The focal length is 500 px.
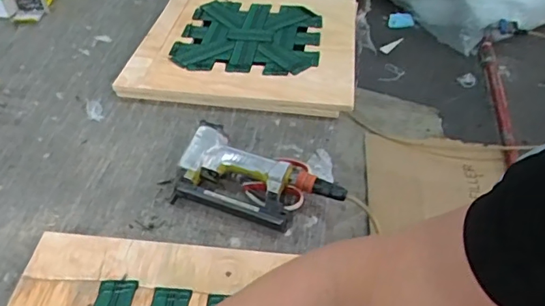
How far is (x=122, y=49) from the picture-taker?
1069 millimetres

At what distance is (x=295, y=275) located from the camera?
1.384 feet

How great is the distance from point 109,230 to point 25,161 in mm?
231

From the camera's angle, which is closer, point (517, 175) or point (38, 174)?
point (517, 175)

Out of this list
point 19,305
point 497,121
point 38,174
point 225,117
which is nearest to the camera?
point 19,305

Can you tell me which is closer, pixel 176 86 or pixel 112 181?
pixel 112 181

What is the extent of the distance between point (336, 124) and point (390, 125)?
0.79 metres

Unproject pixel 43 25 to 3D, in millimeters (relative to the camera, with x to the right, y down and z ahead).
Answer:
(-521, -291, 1134)

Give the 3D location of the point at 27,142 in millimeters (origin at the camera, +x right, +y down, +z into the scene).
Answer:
(-419, -17, 854)

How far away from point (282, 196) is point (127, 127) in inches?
12.29

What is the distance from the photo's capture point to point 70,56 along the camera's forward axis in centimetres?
103.4

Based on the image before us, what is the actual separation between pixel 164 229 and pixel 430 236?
1.451 ft

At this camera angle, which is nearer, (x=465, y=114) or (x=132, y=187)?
(x=132, y=187)

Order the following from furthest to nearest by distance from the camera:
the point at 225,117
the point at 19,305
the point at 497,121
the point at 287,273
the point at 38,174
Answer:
the point at 497,121 → the point at 225,117 → the point at 38,174 → the point at 19,305 → the point at 287,273

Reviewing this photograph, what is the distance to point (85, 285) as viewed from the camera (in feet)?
2.09

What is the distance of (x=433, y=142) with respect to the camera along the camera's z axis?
4.954 ft

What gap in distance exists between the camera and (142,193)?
763 millimetres

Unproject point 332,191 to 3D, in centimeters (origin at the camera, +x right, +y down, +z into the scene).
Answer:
(8.6, 5.5, 72.2)

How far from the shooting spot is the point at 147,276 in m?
0.65

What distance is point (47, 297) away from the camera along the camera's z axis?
62.0cm

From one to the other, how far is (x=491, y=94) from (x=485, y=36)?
243mm

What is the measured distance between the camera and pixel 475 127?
163.2cm

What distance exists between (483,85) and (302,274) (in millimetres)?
1530
